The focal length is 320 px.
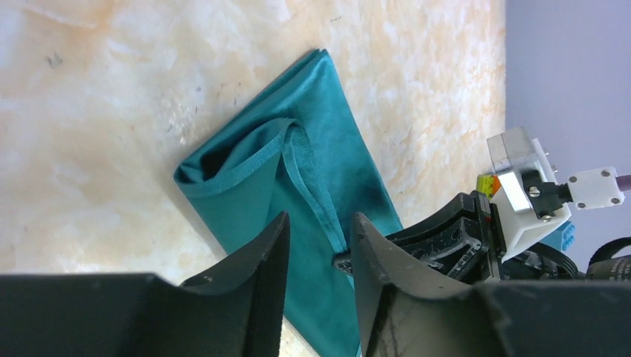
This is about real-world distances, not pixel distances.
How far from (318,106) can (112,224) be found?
0.521ft

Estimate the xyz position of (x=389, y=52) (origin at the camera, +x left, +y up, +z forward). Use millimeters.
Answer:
(-66, 120, 306)

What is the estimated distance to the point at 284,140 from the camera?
0.684 feet

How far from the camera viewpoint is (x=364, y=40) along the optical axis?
280 millimetres

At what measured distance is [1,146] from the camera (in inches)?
5.37

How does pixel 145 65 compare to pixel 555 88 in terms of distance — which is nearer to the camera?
pixel 145 65

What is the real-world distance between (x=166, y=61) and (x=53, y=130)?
6.4 cm

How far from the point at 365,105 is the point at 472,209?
0.129m

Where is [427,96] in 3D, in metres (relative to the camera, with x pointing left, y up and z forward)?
(-0.121, 0.093, 0.364)

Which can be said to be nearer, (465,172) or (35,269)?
(35,269)

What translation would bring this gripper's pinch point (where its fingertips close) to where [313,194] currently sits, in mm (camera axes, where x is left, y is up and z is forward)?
(6, 7, 97)

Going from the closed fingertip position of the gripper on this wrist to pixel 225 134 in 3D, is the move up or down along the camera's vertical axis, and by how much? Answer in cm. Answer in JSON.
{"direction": "up", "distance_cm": 4.7}

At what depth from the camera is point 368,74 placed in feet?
0.953

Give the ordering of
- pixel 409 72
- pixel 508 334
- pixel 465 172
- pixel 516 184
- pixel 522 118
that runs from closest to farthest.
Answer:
pixel 508 334, pixel 516 184, pixel 409 72, pixel 465 172, pixel 522 118

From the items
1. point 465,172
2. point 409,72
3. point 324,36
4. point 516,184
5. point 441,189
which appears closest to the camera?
point 516,184

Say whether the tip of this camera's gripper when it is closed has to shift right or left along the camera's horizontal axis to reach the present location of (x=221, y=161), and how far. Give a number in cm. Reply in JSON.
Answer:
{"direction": "left", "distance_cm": 6.1}

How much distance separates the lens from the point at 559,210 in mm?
184

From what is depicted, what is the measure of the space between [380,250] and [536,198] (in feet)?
0.446

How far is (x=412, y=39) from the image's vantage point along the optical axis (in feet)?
1.076

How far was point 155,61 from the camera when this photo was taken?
0.563ft

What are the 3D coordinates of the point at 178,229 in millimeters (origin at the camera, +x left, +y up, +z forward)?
(86, -31, 194)

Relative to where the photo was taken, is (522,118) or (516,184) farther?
(522,118)

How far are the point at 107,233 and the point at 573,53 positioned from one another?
0.635 m

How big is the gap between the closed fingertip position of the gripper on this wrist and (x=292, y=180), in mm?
86

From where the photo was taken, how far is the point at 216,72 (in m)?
0.195

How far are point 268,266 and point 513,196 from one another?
0.165 meters

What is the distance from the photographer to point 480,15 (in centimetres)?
42.5
